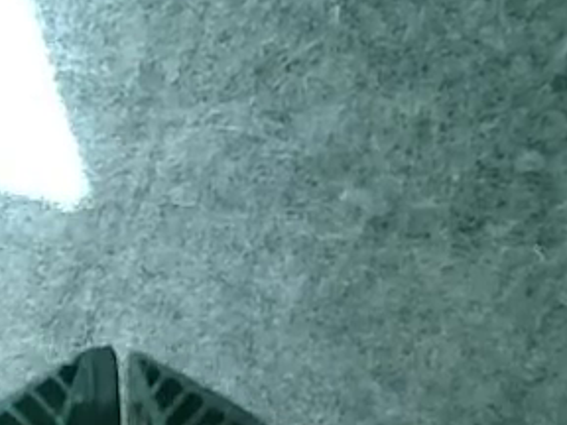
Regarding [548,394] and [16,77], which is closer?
[16,77]

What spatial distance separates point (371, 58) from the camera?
0.22m

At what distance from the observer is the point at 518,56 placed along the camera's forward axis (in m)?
0.22

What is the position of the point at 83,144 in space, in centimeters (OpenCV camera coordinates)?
(-4.9, -1.7, 21.4)

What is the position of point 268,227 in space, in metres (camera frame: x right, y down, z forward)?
(-0.004, 0.004, 0.223)

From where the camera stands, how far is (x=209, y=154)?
218 mm

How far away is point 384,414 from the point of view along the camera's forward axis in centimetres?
23.7

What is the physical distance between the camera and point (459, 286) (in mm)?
231

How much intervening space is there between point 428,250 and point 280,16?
6.9 cm

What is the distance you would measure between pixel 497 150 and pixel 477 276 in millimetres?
32

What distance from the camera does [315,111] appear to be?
0.715ft

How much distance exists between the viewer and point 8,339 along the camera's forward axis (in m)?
0.22

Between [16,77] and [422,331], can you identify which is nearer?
[16,77]

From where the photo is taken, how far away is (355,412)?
0.24 meters

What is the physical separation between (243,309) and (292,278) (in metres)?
0.01

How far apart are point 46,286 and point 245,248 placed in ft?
0.17

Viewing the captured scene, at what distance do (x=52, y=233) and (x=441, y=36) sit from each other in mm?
106

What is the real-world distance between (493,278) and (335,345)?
0.140 ft

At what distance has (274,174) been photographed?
22.0 centimetres

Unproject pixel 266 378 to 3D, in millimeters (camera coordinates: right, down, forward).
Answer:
(-4, 43, 231)

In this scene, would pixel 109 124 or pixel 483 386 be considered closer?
pixel 109 124
